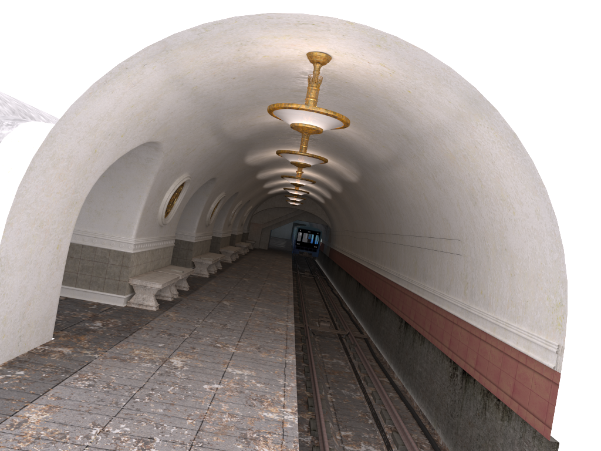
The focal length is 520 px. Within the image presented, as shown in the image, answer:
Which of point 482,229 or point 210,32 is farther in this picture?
point 482,229

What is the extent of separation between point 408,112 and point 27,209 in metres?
4.78

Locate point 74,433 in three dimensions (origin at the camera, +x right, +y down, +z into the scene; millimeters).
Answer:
(-1820, 1673, 4197)

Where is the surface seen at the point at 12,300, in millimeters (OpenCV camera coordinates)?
(-3018, 791, 5456)

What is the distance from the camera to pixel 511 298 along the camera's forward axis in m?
6.41

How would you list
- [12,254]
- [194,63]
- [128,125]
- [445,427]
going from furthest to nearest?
[445,427] > [128,125] > [194,63] > [12,254]

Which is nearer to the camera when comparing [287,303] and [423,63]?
[423,63]

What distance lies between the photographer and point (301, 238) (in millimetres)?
43111

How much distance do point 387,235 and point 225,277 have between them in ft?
17.2

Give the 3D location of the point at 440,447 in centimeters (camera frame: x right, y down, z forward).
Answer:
(215, 341, 799)

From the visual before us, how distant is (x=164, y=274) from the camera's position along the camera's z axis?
10.7 meters

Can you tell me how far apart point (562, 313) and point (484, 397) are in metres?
2.30

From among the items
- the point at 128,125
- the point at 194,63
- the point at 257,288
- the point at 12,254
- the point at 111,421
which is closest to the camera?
the point at 111,421

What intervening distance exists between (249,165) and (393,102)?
9.12 m

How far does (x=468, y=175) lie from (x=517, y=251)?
4.19ft

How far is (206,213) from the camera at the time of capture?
16171 mm

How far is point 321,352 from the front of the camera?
528 inches

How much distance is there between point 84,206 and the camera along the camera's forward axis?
9.32m

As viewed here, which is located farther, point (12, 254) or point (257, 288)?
point (257, 288)

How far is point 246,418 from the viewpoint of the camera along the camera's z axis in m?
5.11

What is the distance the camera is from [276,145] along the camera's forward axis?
44.0ft

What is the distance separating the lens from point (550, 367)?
17.2ft

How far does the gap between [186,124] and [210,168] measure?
4347 mm
